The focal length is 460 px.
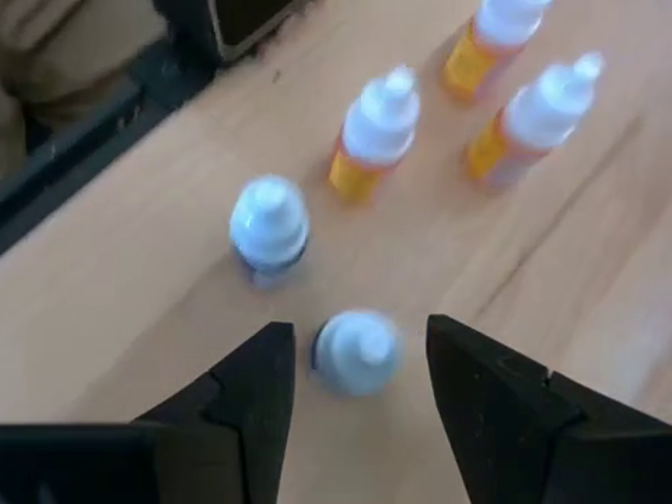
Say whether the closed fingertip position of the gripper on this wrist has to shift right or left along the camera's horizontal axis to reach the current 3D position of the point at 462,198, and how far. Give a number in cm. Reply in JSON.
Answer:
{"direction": "right", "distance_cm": 3.4}

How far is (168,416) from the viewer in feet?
0.192

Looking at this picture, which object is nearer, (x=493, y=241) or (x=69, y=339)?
(x=69, y=339)

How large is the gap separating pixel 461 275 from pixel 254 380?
0.281 feet

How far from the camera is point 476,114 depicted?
154 mm

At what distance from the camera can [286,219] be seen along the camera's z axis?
92 mm

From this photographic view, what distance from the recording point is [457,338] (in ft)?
0.299

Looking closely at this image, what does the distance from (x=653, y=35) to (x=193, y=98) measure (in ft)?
0.557

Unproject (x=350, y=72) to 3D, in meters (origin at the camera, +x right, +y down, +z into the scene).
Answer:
(0.005, -0.060, 0.151)

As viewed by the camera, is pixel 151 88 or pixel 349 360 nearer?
pixel 349 360

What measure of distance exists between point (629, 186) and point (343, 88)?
101 millimetres

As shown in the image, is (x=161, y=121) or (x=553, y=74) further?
(x=161, y=121)

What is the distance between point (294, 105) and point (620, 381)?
13.0cm

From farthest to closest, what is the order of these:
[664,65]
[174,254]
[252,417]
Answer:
[664,65]
[174,254]
[252,417]

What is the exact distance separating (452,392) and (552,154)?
0.328 ft

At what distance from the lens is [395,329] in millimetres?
131

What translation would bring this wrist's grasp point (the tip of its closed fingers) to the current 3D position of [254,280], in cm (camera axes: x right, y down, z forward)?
(-3.0, -1.1, 2.0)

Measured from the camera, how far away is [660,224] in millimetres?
152

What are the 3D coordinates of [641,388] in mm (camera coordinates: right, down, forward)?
(91, 41, 137)

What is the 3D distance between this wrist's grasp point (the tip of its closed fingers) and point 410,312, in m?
0.028

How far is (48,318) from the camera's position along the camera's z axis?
0.392 feet

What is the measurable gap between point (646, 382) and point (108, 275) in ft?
0.526

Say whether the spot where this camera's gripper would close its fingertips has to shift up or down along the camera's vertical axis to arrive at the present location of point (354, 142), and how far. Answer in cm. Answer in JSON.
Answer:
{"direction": "up", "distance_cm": 4.6}

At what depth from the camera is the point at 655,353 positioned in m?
0.140

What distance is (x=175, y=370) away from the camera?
12.1cm

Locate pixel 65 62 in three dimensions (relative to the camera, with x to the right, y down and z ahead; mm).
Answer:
(-226, -158, 367)

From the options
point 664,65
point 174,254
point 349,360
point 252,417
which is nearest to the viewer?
point 252,417
